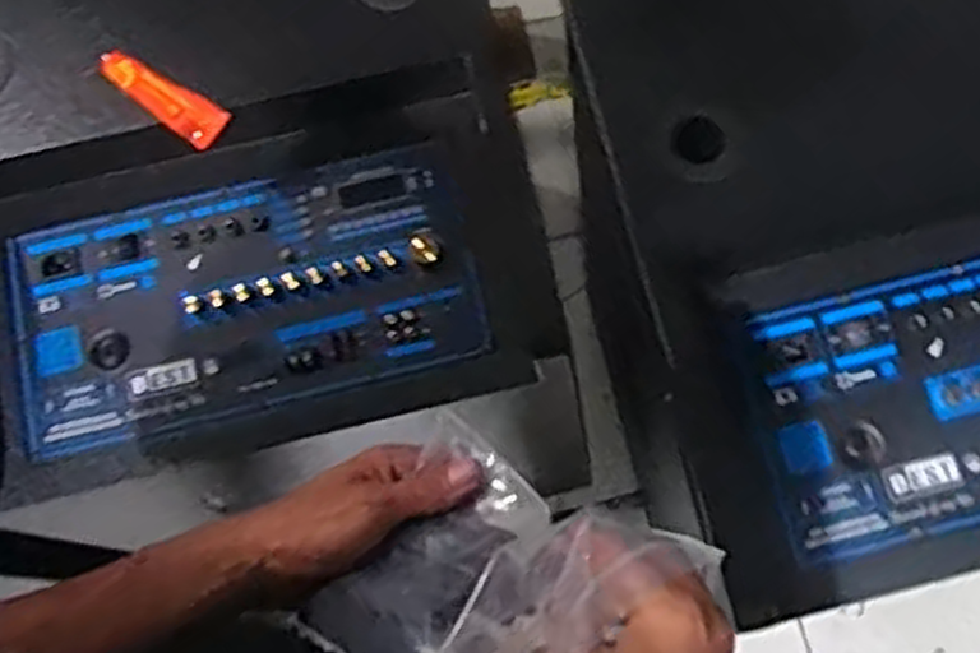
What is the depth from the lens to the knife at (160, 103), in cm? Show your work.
Edge pixels: (103, 54), (219, 138)
Physical size parallel to the image plane ≈ 11.3 cm
Apparent size = √((219 - 103)² + (138 - 54)²) = 143 px
Focal length ≈ 1020 px
Depth = focal length × physical size / apparent size = 1020 × 11.3 / 143 = 80.6 cm
